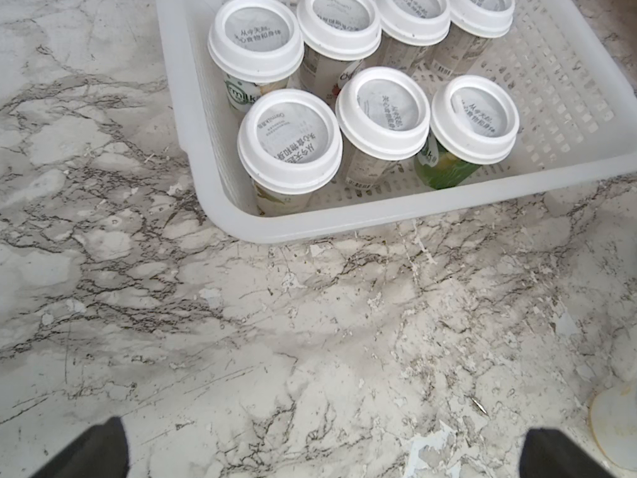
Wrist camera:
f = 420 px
Question: fingertips—the white perforated basket at [427, 204] distance? A rough figure will do.
Answer: The white perforated basket at [427, 204] is 177 mm away.

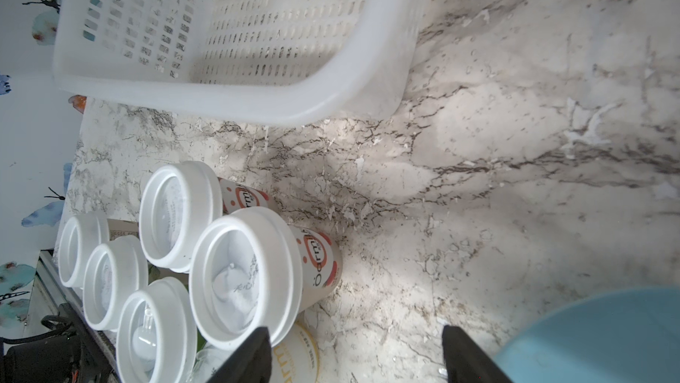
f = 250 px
Question: fingertips—the jar lids at [243, 273] distance? A rough figure will do.
Answer: The jar lids at [243, 273] is 83 mm away.

